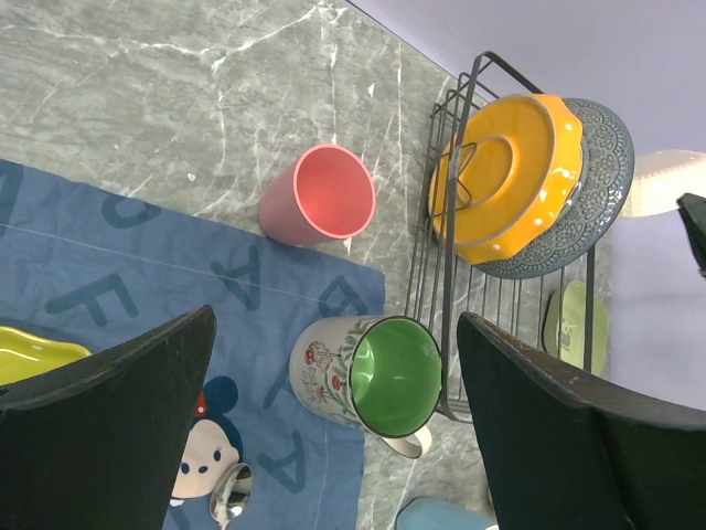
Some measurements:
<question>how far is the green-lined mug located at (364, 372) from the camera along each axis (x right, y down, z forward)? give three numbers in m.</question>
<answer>(0.014, 0.109, 0.451)</answer>
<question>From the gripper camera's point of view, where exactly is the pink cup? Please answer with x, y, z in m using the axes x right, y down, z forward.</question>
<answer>(-0.030, -0.064, 0.415)</answer>
